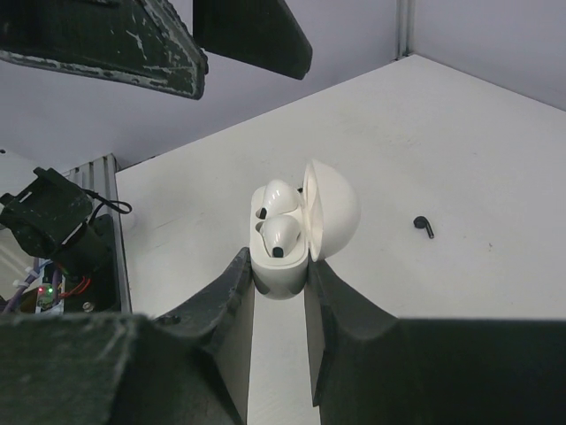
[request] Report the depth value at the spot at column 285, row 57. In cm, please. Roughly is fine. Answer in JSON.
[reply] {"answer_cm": 17}
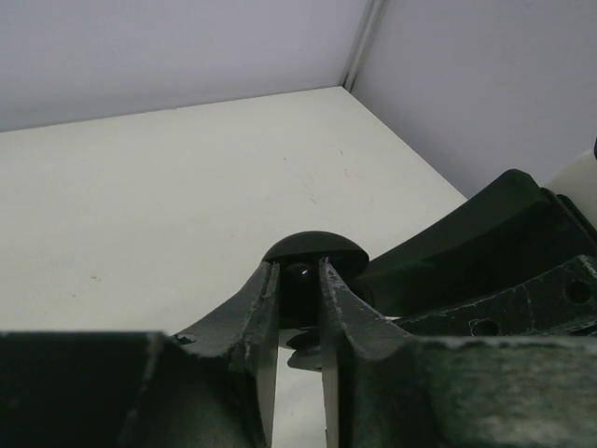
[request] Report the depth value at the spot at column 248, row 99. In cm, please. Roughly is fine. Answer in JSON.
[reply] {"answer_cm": 73}
